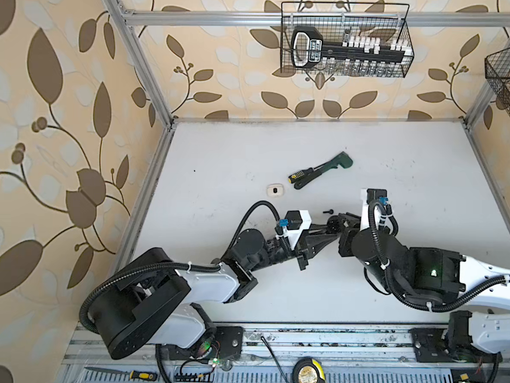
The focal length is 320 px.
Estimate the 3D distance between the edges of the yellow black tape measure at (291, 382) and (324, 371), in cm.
7.6
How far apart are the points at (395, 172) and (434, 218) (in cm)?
19.4
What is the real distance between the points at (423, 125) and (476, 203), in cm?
36.2
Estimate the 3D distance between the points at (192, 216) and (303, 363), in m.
0.512
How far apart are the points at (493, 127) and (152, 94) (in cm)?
124.1
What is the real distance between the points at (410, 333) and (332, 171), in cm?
50.9
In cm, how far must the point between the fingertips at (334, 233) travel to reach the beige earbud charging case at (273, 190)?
32.8
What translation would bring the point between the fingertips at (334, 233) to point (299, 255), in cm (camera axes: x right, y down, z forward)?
-8.0, 3.3, -5.4
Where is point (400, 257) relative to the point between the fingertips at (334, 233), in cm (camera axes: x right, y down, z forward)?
8.1, -1.6, -21.9
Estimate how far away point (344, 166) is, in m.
1.077
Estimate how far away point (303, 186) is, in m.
1.040
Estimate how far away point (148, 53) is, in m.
1.044
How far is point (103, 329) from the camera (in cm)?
42.9
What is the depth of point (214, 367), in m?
0.720
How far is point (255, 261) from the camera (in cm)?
65.1
